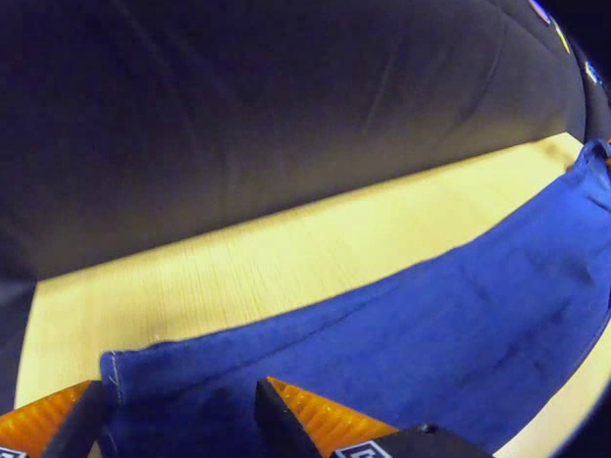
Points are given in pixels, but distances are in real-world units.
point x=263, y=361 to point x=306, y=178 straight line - 18.8 centimetres
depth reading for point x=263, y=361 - 21.6 centimetres
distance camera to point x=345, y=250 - 31.4 centimetres
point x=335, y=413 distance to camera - 11.3 centimetres
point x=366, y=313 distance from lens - 25.7 centimetres
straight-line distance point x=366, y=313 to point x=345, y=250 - 8.0 centimetres
